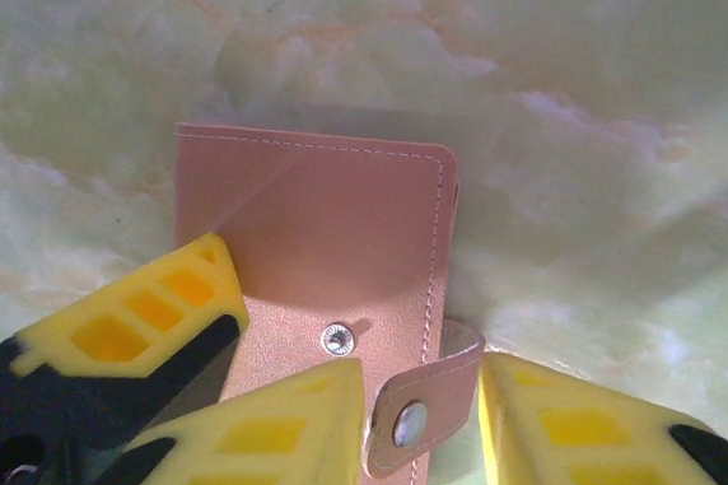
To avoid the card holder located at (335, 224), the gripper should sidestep right.
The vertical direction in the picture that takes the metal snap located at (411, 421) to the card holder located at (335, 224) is up.
